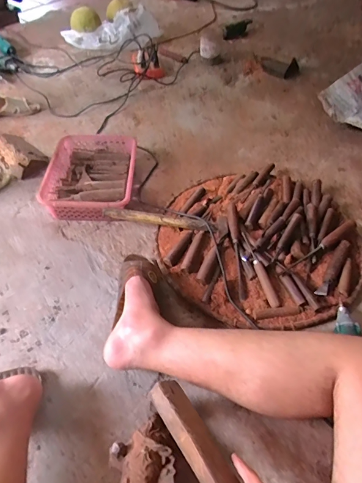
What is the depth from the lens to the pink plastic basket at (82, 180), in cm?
102.8
